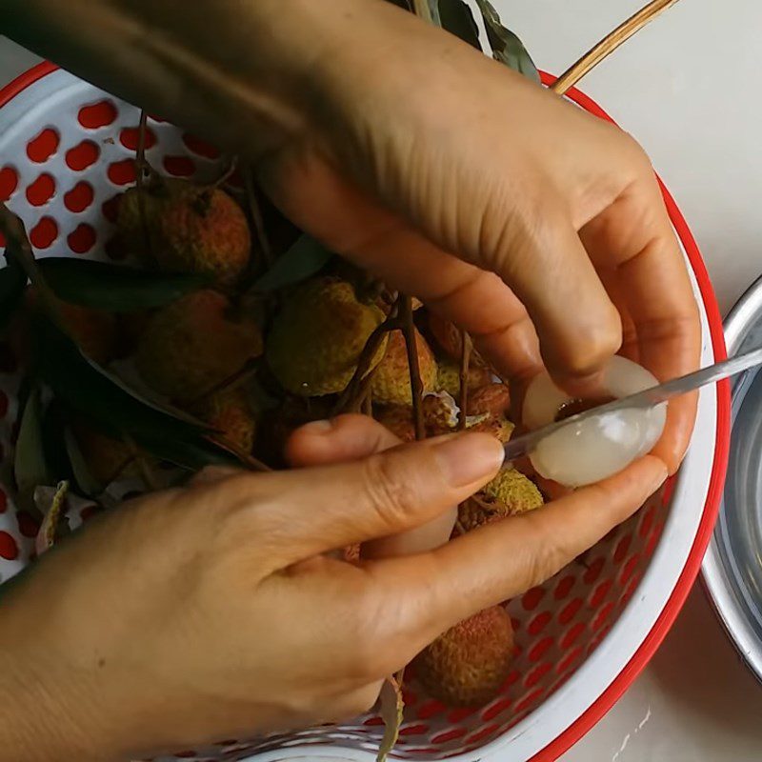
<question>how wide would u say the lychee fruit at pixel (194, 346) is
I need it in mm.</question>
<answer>38 millimetres</answer>
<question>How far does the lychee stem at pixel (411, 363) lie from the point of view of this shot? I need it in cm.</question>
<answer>40.9 centimetres</answer>
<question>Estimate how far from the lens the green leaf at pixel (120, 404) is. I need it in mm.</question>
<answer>417 millimetres</answer>
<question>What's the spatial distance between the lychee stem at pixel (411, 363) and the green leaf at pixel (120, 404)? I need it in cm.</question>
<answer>8.5 centimetres</answer>
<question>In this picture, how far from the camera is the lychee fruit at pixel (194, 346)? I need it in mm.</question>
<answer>443 millimetres</answer>
